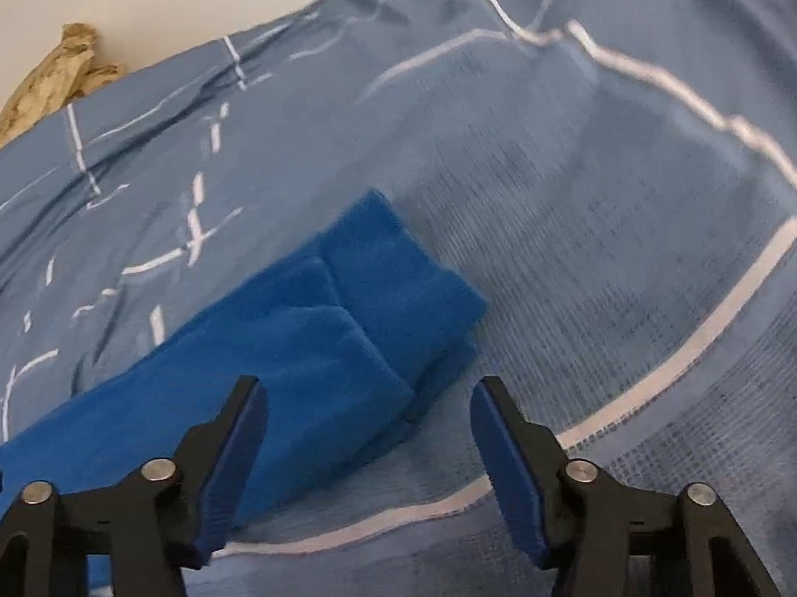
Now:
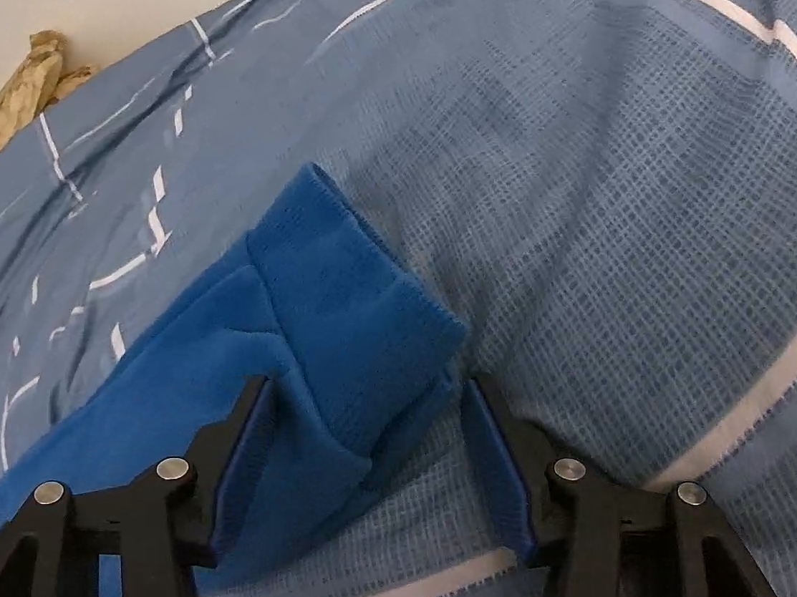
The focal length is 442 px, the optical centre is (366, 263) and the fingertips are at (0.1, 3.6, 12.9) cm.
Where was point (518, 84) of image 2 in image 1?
[532, 148]
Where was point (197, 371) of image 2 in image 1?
[261, 341]
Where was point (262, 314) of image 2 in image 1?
[326, 294]
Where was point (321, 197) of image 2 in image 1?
[383, 211]
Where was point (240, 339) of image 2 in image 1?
[308, 315]
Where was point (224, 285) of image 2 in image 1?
[295, 274]
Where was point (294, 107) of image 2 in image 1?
[338, 140]
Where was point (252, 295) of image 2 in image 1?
[317, 280]
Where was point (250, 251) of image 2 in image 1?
[319, 247]
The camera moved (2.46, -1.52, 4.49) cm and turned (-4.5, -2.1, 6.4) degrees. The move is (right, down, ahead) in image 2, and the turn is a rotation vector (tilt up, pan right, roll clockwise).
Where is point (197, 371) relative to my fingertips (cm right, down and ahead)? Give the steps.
Same point in image 1: (261, 341)
Lens distortion: too large to triangulate
Depth ≈ 15.3 cm
Right of the camera ≈ -6.3 cm
Down from the camera ≈ 4.0 cm
From the fingertips = (right, down, depth) − fingertips = (-6.3, 4.0, 15.3) − (0.1, 3.6, 12.9) = (-6.4, 0.4, 2.4) cm
Between the fingers? no
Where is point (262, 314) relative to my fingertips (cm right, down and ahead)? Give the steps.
Same point in image 1: (326, 294)
Lens distortion: small
Without the rotation = (326, 294) rotated by (4.5, 2.1, -6.4) degrees = (344, 263)
Parallax in x = 344 − 262 = 82 px
Pixels from centre = 344 − 366 = -22 px
Depth = (focal length × move right − pixels from centre × move ahead) ÷ parallax = (442 × 2.46 − (-22) × 4.49) ÷ 82 = (1087.32 − (-98.78)) ÷ 82 = 1186.1 ÷ 82 = 14.5 cm
Right of the camera = (x − centre x) × depth ÷ focal length = (262 − 366) × 14.5 ÷ 442 = -3.4 cm
Down from the camera = (y − centre y) × depth ÷ focal length = (314 − 263) × 14.5 ÷ 442 = 1.7 cm
From the fingertips = (right, down, depth) − fingertips = (-3.4, 1.7, 14.5) − (0.1, 3.6, 12.9) = (-3.5, -1.9, 1.6) cm
Between the fingers? no
